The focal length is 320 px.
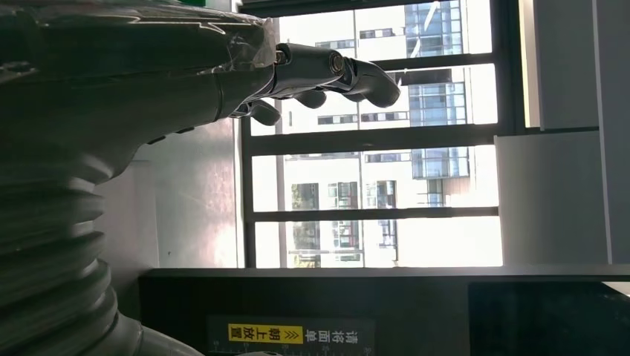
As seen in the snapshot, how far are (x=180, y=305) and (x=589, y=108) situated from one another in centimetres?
197.6

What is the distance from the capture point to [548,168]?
1.60 m

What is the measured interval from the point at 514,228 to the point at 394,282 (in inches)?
62.80

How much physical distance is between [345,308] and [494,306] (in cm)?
15.2

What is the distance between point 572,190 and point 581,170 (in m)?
0.11

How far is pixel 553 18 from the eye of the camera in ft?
5.17

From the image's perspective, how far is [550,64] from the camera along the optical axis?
1.58m

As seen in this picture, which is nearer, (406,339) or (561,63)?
(406,339)

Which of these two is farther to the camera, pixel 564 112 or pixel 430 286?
pixel 564 112

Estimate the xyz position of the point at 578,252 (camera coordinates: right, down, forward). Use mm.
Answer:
(1280, 376, 1543)

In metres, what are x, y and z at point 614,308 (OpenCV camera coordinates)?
(0.287, 0.128, 0.305)

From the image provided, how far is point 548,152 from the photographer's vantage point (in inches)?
63.40

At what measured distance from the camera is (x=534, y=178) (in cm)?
161.8

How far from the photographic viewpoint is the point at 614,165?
1417 mm

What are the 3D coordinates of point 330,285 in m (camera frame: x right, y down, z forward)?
(0.016, 0.121, 0.349)

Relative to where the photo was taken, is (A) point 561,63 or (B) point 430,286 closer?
(B) point 430,286

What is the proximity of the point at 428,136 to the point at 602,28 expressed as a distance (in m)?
0.88

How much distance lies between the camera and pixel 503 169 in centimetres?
166.0

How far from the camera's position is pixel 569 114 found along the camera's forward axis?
157.8cm

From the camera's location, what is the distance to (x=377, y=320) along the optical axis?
0.34 metres

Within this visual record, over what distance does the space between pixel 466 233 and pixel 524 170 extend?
45.5 centimetres
